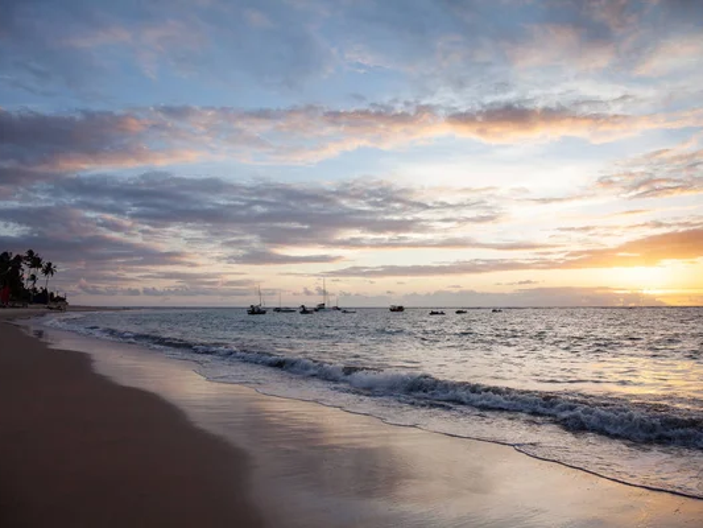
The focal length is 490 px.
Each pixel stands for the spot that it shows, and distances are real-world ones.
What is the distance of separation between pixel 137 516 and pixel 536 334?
5681cm

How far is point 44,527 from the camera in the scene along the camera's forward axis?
5.22m

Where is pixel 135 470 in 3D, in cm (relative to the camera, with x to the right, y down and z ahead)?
(-324, 310, 733)

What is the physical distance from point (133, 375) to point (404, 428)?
12.4 meters

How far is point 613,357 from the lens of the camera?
30.2 meters

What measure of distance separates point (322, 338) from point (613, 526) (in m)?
42.0

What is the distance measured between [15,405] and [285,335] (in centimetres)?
4024

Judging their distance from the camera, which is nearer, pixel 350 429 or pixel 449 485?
pixel 449 485

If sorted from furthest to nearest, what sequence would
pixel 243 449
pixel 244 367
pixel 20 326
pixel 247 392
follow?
pixel 20 326 → pixel 244 367 → pixel 247 392 → pixel 243 449

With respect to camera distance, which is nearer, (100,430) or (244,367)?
(100,430)

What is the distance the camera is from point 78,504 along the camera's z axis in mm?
5895

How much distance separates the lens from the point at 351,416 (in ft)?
41.5

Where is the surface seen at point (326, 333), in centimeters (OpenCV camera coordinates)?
(-295, 825, 5783)

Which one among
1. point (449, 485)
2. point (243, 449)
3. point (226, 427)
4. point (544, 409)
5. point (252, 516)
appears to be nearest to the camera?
point (252, 516)

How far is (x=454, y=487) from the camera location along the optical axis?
7186mm

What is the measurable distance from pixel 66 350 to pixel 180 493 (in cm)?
2686

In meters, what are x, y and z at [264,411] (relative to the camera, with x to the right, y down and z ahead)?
(-2.30, 3.91, 12.94)

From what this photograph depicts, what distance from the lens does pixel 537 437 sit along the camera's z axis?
10648 millimetres

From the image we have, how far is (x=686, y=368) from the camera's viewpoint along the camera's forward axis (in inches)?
933

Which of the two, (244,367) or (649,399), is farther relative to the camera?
(244,367)

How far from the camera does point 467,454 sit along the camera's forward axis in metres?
9.08

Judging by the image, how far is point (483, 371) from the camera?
2203cm

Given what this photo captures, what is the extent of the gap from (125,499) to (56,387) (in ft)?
36.3
